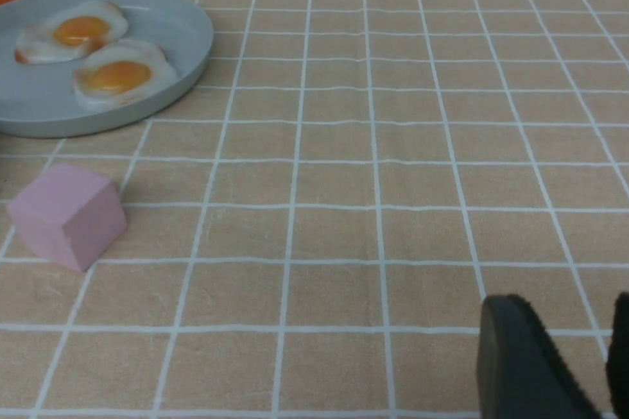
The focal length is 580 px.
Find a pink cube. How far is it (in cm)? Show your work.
Pixel: (67, 213)
Opposite edges: (32, 251), (106, 177)
Span in the image = sqrt((106 - 32)^2 + (251 - 177)^2) = 105 px
True span: about 5.3 cm
Distance = focal length * true span / span in the image = 580 * 5.3 / 105 = 29.3 cm
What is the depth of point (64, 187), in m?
0.280
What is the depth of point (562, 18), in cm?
47.8
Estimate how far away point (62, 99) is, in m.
0.386
